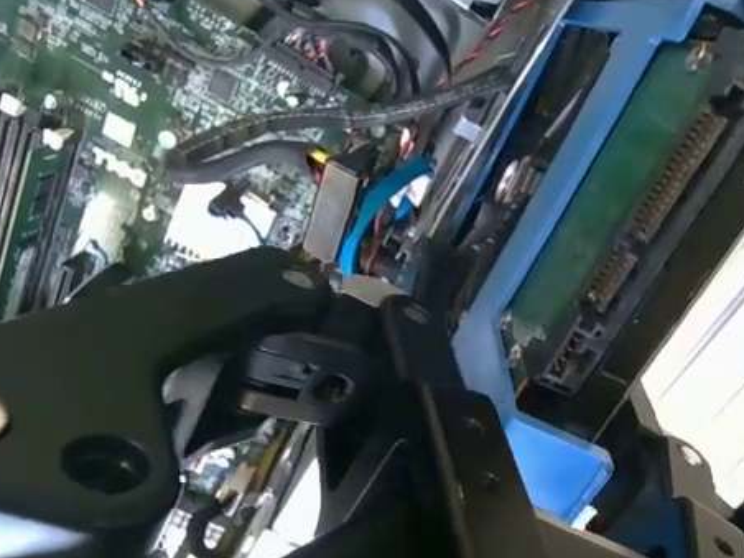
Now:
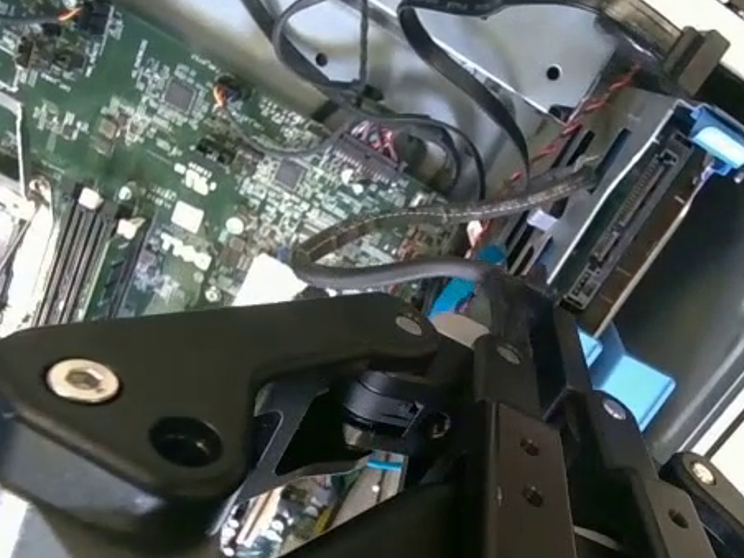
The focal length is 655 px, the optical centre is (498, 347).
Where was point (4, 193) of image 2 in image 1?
out of view
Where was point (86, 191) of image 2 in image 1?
[6, 98]
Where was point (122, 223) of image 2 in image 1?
[47, 132]
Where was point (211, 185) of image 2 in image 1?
[142, 95]
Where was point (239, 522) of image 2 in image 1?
hidden
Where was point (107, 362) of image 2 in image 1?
on the gripper
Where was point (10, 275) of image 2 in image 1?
out of view
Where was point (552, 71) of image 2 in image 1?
out of view
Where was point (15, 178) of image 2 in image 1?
out of view
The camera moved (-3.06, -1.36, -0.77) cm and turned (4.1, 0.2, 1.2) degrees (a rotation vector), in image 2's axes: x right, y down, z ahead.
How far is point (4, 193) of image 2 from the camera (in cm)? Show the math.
Same point in image 1: out of view, so can't triangulate
Estimated depth: about 31.7 cm
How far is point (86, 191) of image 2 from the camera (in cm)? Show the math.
Same point in image 1: (6, 98)
Lens distortion: small
With the camera's turn undone = (6, 98) rotated by (-4.1, -0.2, -1.2) degrees = (10, 160)
Disparity in x = 10 - 86 = -76 px
Pixels from centre = 10 - 498 = -488 px
Depth = (focal length * move right - pixels from centre * move ahead) / disparity = (655 * (-3.06) - (-488) * (-0.77)) / (-76) = (-2004.3 - 375.76) / (-76) = -2380.06 / (-76) = 31.3 cm
